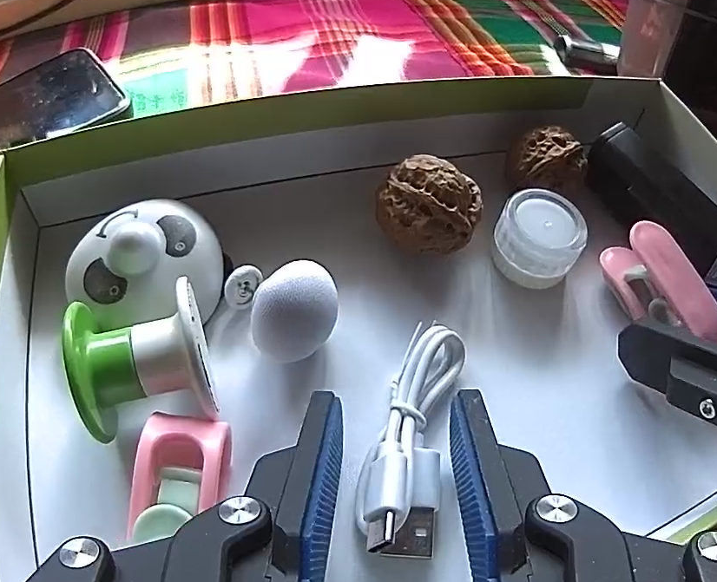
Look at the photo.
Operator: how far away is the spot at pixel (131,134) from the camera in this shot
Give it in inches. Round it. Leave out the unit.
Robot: 6
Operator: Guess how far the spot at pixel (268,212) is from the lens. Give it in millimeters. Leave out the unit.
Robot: 166
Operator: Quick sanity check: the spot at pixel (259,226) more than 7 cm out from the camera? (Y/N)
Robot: Y
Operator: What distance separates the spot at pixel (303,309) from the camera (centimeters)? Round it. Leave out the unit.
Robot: 12
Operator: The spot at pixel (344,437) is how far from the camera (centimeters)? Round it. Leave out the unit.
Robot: 12
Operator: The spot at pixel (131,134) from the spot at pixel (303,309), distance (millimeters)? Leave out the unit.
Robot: 74
